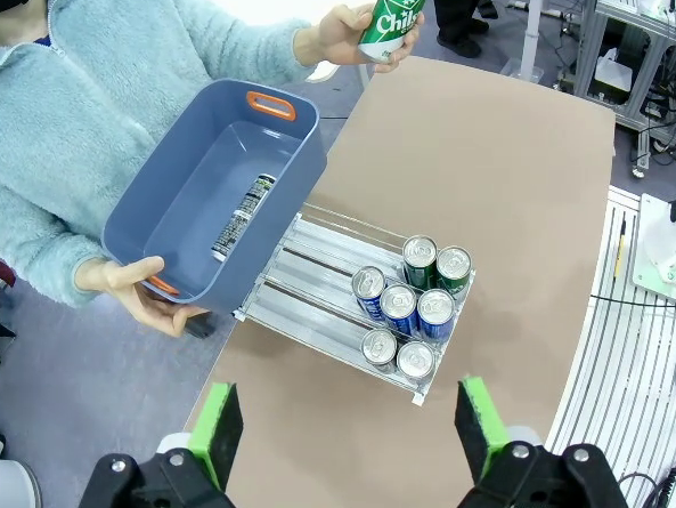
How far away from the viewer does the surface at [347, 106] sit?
218.6 cm
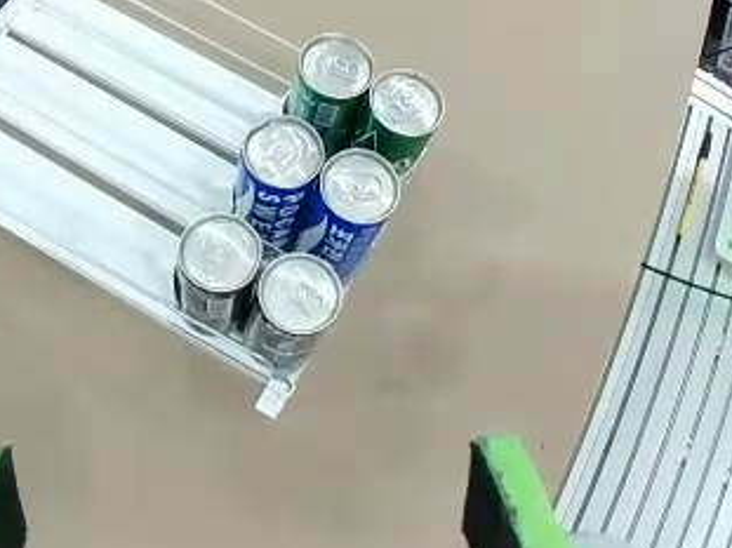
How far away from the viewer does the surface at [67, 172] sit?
62.9 cm
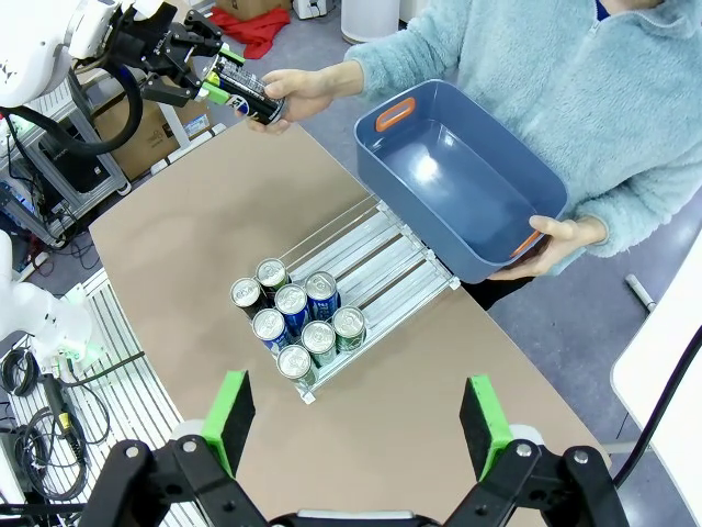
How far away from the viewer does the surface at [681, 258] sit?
178.5 cm
